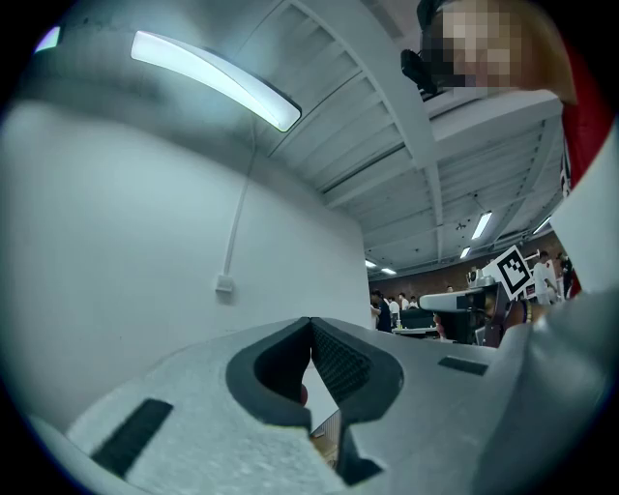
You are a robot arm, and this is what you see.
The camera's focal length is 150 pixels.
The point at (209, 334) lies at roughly 0.635 m from the camera.
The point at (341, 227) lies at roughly 2.094 m from the camera.
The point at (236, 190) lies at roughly 1.014 m from the camera.
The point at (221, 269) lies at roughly 0.797 m from the camera.
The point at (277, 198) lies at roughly 1.304 m from the camera.
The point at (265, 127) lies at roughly 1.084 m from the camera.
